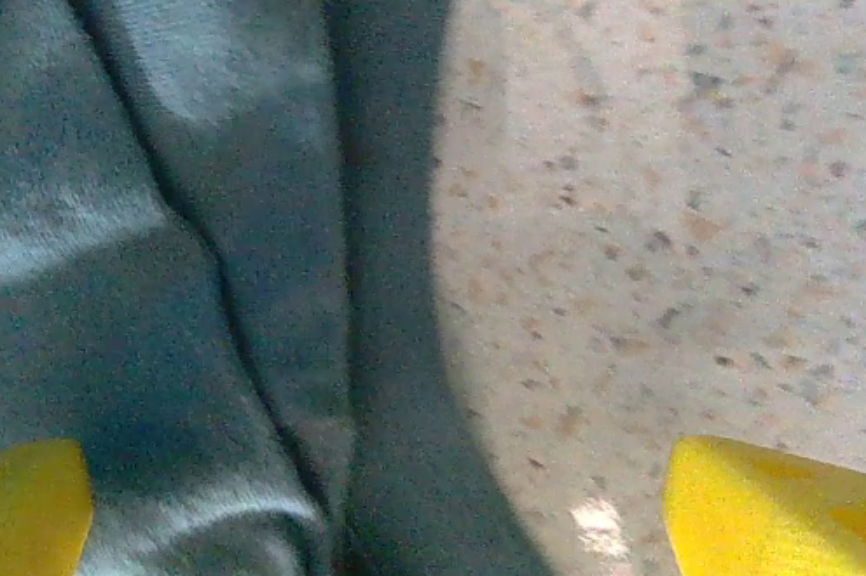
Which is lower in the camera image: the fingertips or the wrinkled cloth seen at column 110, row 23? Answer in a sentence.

In the camera image, the fingertips appear lower than the wrinkled cloth seen at column 110, row 23.

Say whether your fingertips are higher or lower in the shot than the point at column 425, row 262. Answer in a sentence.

The fingertips are lower in the shot.

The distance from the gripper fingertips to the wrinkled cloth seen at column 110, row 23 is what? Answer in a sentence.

Measured at the fingertips, my distance to the wrinkled cloth seen at column 110, row 23 is 7.2 centimetres.

